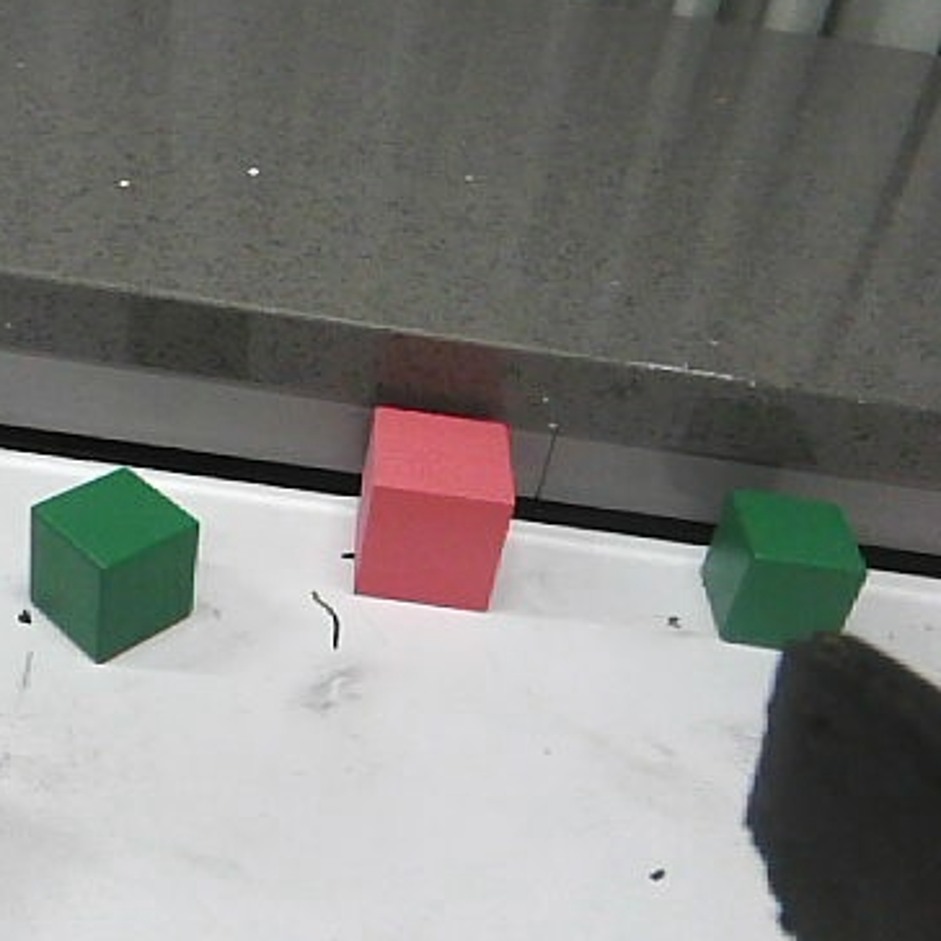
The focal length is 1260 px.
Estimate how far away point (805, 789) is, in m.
0.093
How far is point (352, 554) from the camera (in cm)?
56.3
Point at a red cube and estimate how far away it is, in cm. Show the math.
Pixel: (438, 489)
Opposite edges: (423, 600), (448, 418)
Size in the image = √((448 − 423)² + (600 − 418)²) = 184 px
True size ≈ 7.9 cm
Depth = focal length × true size / size in the image = 1260 × 7.9 / 184 = 54.1 cm
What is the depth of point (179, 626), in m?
0.513
